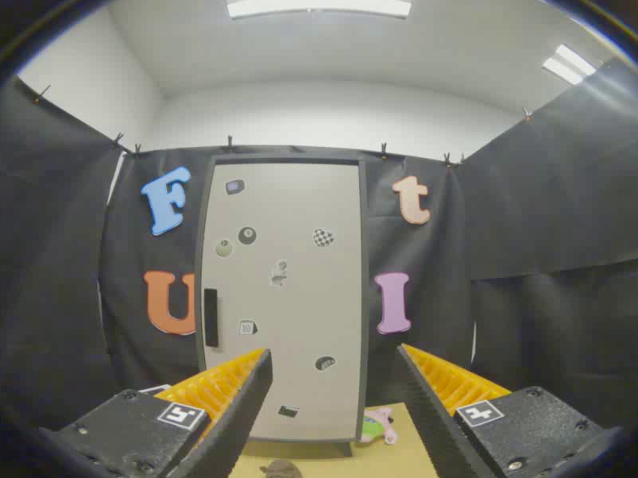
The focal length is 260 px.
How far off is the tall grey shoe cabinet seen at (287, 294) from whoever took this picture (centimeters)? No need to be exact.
roughly 54 centimeters
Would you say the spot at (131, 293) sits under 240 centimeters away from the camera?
yep
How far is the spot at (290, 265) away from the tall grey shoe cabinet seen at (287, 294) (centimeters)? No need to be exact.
roughly 7 centimeters
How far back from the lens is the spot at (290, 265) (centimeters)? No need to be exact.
roughly 56 centimeters
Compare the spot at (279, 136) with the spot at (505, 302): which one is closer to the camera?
the spot at (505, 302)
